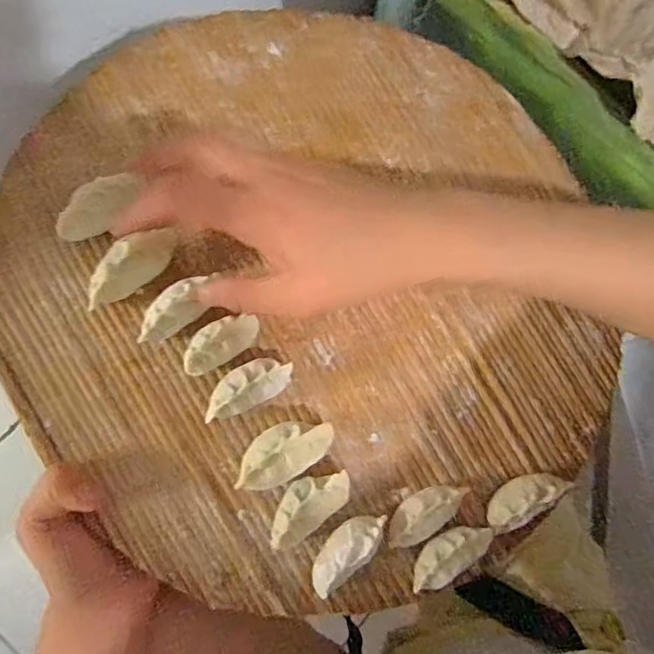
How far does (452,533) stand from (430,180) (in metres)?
0.243

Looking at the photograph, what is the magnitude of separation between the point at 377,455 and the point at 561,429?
137 millimetres

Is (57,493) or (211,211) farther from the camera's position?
(57,493)

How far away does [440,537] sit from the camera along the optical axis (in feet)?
1.156

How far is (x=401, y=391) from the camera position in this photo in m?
0.375

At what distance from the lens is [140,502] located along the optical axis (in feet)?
1.055

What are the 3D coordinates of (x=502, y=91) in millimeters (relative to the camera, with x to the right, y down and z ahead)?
(137, -183, 444)

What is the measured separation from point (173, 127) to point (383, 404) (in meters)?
0.232

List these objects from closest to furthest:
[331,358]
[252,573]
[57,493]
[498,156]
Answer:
[57,493]
[252,573]
[331,358]
[498,156]

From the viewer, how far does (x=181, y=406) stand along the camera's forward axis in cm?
34.0

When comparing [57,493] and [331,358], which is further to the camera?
[331,358]

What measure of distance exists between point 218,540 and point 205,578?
2.2cm

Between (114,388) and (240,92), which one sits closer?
(114,388)

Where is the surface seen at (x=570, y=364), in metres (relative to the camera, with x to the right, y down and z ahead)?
(0.176, 0.027, 0.412)

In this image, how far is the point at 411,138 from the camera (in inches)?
16.38

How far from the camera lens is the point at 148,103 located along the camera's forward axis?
0.377m

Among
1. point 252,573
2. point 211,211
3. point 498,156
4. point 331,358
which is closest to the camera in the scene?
point 211,211

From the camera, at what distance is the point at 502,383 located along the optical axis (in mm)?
396

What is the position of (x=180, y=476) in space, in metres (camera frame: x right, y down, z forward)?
(-0.087, 0.089, 0.331)

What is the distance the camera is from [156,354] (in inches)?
13.44

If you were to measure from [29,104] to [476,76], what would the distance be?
1.103 feet

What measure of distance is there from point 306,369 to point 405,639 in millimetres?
332

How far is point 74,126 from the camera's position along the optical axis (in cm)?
36.2
